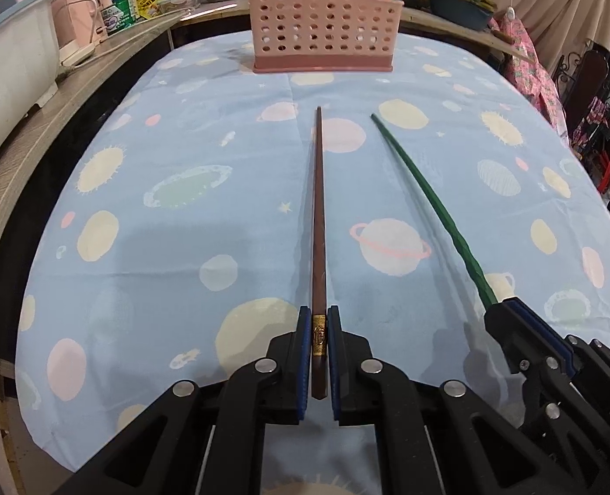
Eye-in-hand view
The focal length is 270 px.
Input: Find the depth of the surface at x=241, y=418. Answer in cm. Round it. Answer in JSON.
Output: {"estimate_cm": 6}
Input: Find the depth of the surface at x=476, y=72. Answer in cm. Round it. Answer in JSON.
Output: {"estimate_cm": 33}
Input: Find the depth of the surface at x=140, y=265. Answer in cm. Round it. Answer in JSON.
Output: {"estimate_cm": 16}
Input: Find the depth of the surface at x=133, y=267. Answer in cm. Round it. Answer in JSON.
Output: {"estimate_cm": 16}
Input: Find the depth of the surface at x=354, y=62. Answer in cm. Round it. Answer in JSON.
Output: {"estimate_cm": 28}
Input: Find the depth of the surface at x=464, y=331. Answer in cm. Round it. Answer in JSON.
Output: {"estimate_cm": 13}
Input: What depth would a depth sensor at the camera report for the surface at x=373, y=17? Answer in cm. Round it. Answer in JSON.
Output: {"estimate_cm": 23}
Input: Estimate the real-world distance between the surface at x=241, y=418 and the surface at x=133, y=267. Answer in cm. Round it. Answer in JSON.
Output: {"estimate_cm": 15}
